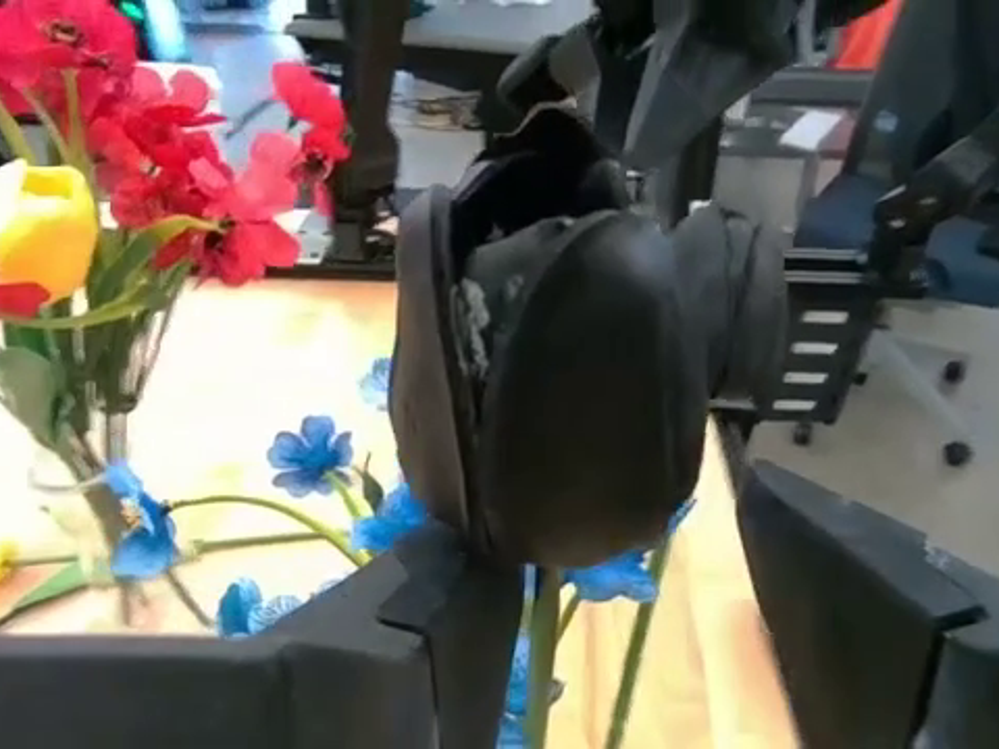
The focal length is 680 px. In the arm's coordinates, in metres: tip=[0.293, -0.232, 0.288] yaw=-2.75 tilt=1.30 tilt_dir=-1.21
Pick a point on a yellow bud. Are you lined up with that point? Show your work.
Yellow bud: pixel (26, 219)
Spot straight below the gripper: below the image
Error right in the image ≈ -0.162 m
Error up in the image ≈ 0.102 m
Image right, in the arm's axes = (cos(yaw), sin(yaw)) = (cos(-2.75), sin(-2.75)) = (-0.924, -0.382)
Image up, in the arm's axes = (-sin(yaw), cos(yaw)) = (0.382, -0.924)
Move = error right × image right + error up × image up = -0.162 × (-0.924, -0.382) + 0.102 × (0.382, -0.924) = (0.189, -0.032) m
Goal = tip + move = (0.293, -0.232) + (0.189, -0.032) = (0.482, -0.264) m
Length of the move = √(0.189² + (-0.032)²) = 0.192 m
Lined up (within 0.02 m)? 0.192 ≥ 0.02, so no
